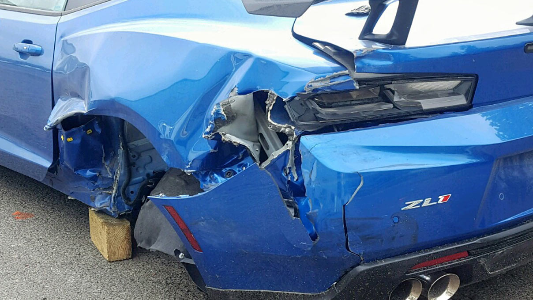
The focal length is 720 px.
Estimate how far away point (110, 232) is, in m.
3.297
